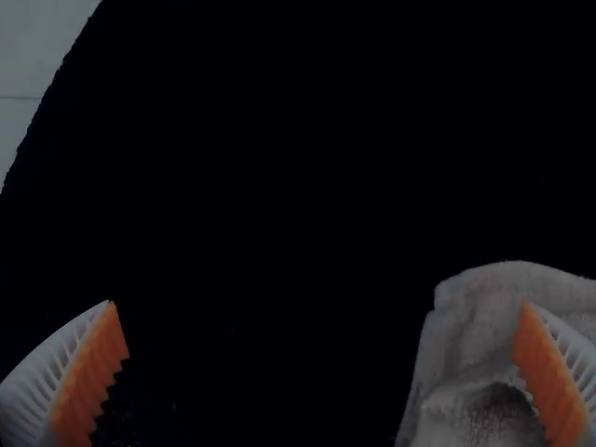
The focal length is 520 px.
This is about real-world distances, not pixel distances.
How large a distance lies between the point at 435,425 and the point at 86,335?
13.4 centimetres

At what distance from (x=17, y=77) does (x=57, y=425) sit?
0.302m

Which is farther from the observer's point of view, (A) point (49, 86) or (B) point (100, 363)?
(A) point (49, 86)

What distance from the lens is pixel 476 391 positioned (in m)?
0.180

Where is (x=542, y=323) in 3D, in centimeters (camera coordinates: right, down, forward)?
(5.0, 2.1, 10.6)

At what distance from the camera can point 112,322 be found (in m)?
0.117

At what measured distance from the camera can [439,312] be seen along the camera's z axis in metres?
0.234

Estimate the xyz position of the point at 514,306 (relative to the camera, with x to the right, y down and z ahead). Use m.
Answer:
(0.088, 0.034, 0.222)

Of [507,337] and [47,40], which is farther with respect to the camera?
[47,40]

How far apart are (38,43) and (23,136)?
0.091m

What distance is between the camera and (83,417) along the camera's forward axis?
96 mm

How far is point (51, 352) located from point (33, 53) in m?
0.298

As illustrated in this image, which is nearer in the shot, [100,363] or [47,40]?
[100,363]

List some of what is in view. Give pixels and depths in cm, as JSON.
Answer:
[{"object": "towel", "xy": [475, 345], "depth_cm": 22.0}]

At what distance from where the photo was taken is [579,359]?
3.58 inches

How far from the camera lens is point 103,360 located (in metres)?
0.111

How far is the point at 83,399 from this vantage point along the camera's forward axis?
0.317 ft

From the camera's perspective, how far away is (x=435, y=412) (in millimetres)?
184
